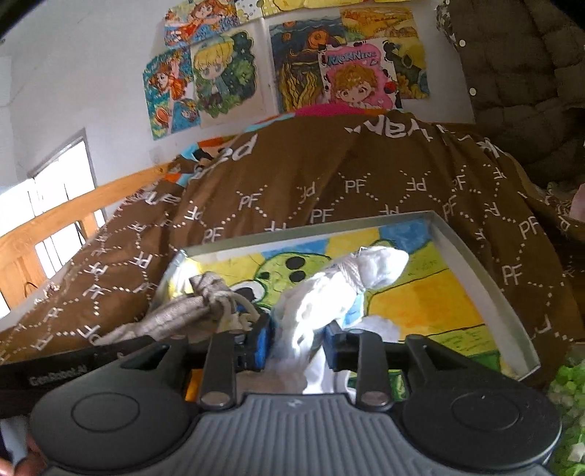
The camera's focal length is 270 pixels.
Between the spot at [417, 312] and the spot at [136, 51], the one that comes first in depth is the spot at [417, 312].
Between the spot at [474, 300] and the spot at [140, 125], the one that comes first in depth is the spot at [474, 300].
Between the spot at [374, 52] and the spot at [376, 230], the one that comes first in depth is the spot at [376, 230].
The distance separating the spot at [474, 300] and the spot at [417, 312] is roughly 65 mm.
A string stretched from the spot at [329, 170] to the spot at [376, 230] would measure 132 mm.
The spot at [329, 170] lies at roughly 412 mm from the camera.
